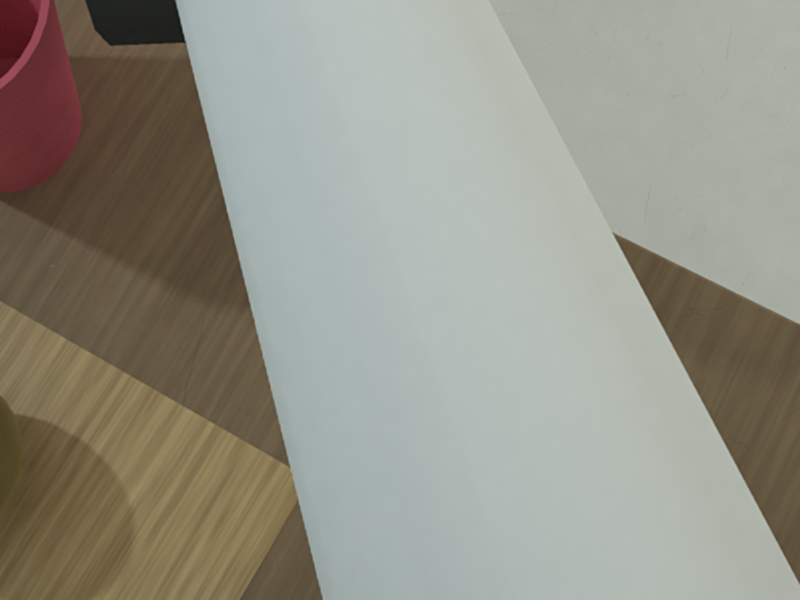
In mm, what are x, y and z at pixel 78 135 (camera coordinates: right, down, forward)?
(-139, -71, 612)

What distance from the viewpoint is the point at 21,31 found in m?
0.597

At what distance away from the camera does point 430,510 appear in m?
0.229

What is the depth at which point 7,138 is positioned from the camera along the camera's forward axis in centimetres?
54.1

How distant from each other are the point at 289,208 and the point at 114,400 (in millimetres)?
313

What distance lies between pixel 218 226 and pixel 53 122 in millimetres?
82

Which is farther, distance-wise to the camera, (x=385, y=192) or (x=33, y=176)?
(x=33, y=176)

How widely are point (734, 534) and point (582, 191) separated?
0.094 meters

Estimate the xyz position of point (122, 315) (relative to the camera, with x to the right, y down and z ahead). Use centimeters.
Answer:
(-11.6, 0.7, 59.3)

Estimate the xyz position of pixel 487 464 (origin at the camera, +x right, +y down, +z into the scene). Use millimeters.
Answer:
(14, 27, 229)

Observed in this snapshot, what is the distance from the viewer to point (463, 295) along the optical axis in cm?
25.5

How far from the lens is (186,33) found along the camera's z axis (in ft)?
1.267

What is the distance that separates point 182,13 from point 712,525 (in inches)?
9.08

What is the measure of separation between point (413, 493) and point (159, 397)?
14.37 inches

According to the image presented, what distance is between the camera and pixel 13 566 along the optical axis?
566 mm

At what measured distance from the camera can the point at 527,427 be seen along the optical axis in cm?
23.2

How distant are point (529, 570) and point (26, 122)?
0.381 meters

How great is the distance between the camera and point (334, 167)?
0.947 ft

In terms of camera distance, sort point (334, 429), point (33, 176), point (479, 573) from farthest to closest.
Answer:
point (33, 176) > point (334, 429) > point (479, 573)

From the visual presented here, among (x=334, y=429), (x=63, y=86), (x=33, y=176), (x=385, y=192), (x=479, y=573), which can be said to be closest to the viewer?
(x=479, y=573)

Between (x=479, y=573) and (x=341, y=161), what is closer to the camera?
(x=479, y=573)

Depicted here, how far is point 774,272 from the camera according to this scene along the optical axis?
1.455 m

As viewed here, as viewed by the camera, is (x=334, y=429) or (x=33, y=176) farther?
(x=33, y=176)
